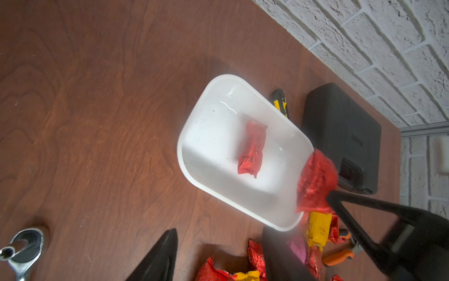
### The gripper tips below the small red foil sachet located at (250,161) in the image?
Yes

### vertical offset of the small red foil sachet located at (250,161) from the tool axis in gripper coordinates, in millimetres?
65 millimetres down

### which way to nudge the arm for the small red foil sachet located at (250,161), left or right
Right

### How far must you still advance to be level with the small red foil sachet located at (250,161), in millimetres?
Approx. 176 millimetres

